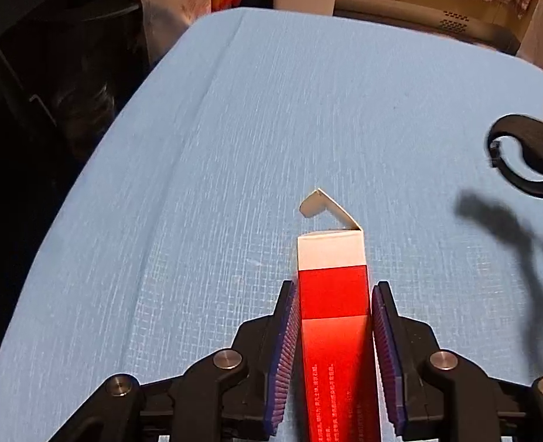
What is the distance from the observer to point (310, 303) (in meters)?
0.123

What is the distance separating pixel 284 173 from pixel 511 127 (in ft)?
0.466

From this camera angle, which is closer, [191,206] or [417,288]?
[417,288]

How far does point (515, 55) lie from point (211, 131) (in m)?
1.141

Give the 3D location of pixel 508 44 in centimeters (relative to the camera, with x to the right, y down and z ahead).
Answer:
(81.2, -62.7, 95.7)

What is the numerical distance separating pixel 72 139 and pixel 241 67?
23.0 centimetres

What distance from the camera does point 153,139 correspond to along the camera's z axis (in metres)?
0.248

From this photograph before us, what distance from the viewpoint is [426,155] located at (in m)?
0.243

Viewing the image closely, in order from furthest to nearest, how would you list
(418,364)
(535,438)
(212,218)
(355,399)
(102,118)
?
(102,118)
(212,218)
(355,399)
(418,364)
(535,438)

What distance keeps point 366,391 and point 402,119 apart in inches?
8.68

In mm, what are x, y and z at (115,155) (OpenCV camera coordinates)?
(-114, -45, 240)

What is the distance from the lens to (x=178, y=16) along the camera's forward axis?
45.5 cm

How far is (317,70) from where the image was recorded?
0.990ft

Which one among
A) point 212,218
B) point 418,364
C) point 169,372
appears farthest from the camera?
point 212,218

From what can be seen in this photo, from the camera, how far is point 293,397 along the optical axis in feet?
0.503

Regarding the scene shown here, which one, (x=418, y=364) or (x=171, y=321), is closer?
(x=418, y=364)

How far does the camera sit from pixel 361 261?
0.122 metres

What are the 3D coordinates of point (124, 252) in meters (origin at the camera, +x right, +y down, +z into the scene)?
(-0.086, 0.019, 0.196)

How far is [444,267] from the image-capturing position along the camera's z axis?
0.628ft

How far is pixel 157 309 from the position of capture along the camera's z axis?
0.178m

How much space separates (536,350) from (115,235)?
0.255 meters

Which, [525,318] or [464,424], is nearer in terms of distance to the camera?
[464,424]

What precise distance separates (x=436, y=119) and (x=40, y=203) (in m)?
0.417
